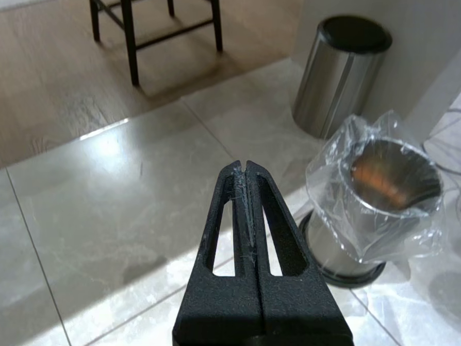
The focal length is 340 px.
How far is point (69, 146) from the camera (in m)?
1.101
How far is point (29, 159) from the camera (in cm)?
106.4
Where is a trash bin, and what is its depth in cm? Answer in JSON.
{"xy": [352, 40], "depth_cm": 90.6}
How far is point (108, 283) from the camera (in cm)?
82.5
